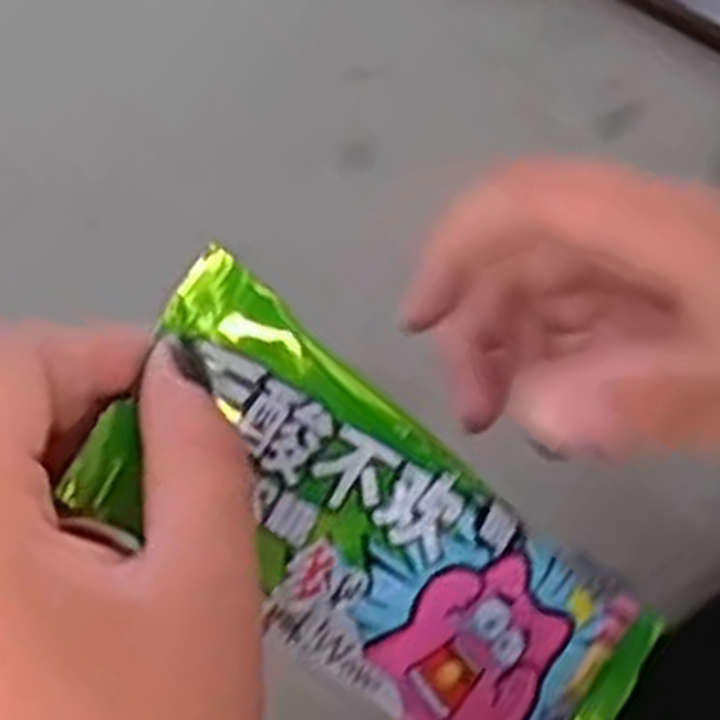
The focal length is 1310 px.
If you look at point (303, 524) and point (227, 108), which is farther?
point (227, 108)

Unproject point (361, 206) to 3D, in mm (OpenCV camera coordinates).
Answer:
(1, -55, 467)

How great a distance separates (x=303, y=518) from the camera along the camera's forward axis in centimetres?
27.3

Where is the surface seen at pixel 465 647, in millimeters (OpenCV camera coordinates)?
(24, 64, 290)

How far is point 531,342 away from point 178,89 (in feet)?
0.706

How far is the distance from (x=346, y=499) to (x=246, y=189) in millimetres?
228

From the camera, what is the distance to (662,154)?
0.437m

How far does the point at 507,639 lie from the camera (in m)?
0.294

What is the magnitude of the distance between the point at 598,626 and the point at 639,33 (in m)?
0.237

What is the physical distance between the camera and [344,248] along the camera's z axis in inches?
18.41

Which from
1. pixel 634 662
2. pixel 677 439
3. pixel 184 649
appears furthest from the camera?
pixel 634 662

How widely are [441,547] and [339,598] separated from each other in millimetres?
25

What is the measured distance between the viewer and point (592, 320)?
0.319 meters

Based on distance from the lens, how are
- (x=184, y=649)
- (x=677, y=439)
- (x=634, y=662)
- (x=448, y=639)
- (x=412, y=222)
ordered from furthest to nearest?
(x=412, y=222) > (x=634, y=662) > (x=448, y=639) > (x=677, y=439) > (x=184, y=649)

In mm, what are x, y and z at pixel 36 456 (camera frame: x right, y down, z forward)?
(-54, 16, 222)

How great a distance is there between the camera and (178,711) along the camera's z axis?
0.215 metres

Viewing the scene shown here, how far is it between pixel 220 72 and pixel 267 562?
0.264 m

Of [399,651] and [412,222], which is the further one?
[412,222]

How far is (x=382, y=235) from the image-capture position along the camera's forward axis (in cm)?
46.3

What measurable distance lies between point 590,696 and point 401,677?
0.181ft

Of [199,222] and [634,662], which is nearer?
[634,662]

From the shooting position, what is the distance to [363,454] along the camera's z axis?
0.899 feet

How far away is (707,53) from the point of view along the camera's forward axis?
1.469 feet
